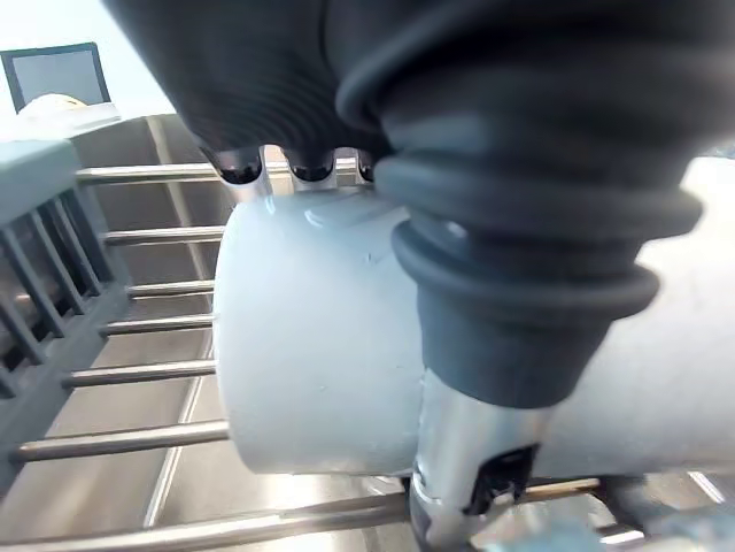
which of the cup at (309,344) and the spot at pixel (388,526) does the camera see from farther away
spot at pixel (388,526)
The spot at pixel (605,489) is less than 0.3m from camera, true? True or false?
true
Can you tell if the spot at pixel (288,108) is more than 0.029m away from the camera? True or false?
true
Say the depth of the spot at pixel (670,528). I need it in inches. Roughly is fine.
4
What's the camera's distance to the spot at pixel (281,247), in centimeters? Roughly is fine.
10
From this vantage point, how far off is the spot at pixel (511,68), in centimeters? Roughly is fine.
4
